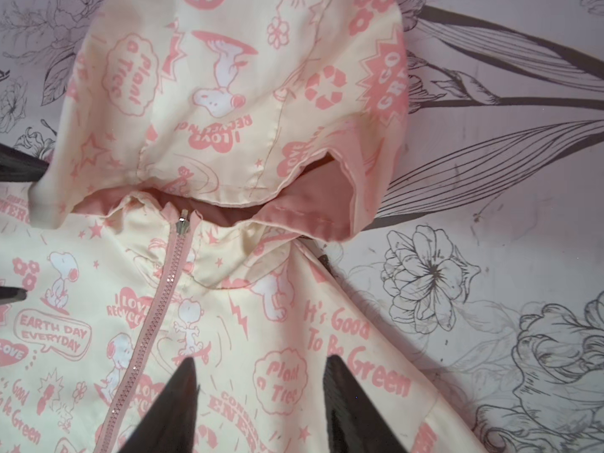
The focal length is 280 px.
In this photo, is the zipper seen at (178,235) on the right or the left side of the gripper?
left
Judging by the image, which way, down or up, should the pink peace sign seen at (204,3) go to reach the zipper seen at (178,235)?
down
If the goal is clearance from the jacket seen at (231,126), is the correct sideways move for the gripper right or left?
right
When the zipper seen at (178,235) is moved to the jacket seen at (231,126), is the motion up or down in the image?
up
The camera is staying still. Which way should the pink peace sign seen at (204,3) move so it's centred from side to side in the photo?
right
